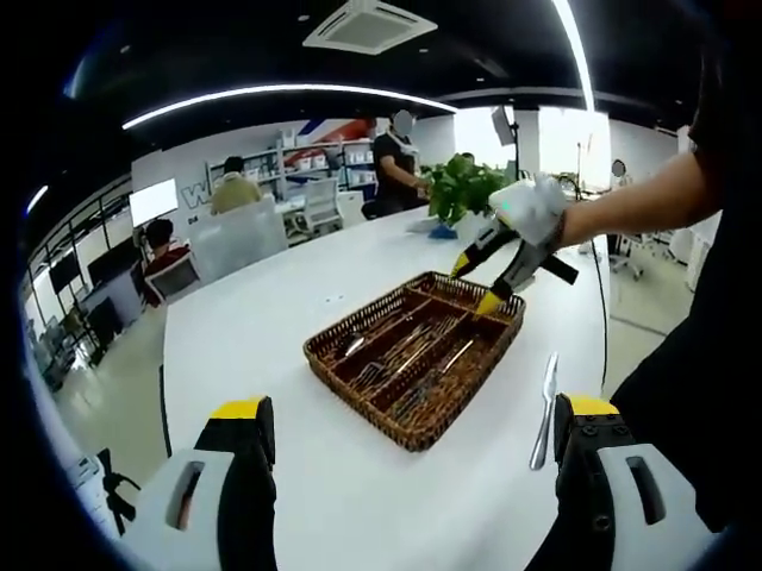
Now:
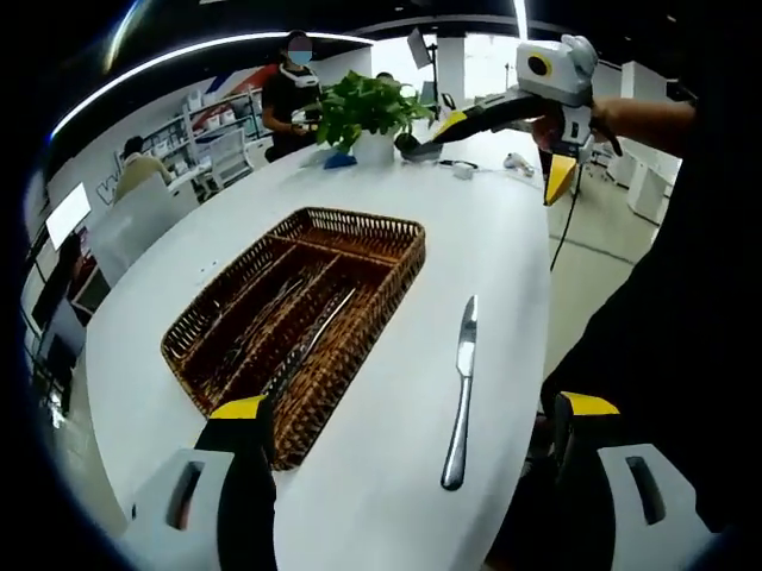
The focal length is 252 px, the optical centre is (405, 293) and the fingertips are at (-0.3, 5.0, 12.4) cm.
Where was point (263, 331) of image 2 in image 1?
[403, 356]
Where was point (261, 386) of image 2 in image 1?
[402, 392]
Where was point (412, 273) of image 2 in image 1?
[515, 332]
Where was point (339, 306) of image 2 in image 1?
[464, 348]
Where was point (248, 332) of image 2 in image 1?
[388, 355]
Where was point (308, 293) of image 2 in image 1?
[445, 335]
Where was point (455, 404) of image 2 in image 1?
[541, 417]
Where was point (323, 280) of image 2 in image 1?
[456, 327]
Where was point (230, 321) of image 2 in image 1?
[376, 344]
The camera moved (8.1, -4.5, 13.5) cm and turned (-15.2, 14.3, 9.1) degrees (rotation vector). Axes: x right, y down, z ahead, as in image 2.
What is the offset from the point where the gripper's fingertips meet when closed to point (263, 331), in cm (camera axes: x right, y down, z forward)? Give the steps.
In image 1: (403, 356)
Lens distortion: too large to triangulate
Depth ~ 28.5 cm
Right of the camera ~ -18.2 cm
Down from the camera ~ 4.9 cm
Offset = (right, down, depth) - fingertips = (-18.2, 4.9, 28.5) - (-0.3, 5.0, 12.4) = (-17.9, -0.1, 16.1) cm
Between the fingers? no
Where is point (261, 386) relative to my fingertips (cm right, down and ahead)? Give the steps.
In image 1: (402, 392)
Lens distortion: too large to triangulate
Depth ~ 23.0 cm
Right of the camera ~ -15.8 cm
Down from the camera ~ 10.2 cm
Offset = (right, down, depth) - fingertips = (-15.8, 10.2, 23.0) - (-0.3, 5.0, 12.4) = (-15.5, 5.2, 10.6) cm
Between the fingers? no
